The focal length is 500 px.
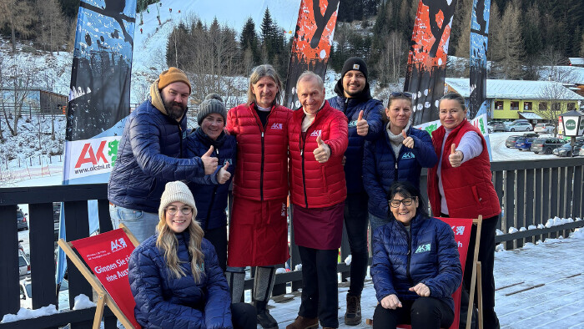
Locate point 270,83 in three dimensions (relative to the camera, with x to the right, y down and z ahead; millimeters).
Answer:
(-147, -555, 3473)

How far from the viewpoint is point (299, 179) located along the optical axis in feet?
11.6

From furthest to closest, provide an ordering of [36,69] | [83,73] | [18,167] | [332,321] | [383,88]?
[383,88] > [36,69] > [18,167] > [83,73] > [332,321]

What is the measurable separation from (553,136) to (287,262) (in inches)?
2008

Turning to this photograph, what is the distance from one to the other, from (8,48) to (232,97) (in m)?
35.1

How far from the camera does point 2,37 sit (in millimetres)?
65812

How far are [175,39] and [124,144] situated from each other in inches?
2069

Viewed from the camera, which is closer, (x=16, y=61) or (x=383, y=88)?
(x=16, y=61)

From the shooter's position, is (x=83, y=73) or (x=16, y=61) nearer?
(x=83, y=73)

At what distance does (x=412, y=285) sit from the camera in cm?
312

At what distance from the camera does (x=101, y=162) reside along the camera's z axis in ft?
22.4

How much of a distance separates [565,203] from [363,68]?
523 cm

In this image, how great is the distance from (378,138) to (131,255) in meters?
1.85

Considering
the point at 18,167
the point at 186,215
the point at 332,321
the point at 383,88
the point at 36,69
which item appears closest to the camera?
the point at 186,215

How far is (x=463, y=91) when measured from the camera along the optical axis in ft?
185

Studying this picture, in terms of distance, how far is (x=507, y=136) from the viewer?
48469mm

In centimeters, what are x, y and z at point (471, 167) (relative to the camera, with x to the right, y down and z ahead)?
(126, 2, 354)

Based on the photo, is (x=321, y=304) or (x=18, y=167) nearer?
(x=321, y=304)

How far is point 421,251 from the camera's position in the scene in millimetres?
3107

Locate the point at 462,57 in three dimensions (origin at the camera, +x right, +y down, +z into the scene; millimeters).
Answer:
(26268, -16506, 77562)

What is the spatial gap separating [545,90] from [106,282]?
6802 centimetres

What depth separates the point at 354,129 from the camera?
12.1 ft

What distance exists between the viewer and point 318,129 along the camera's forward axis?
344cm
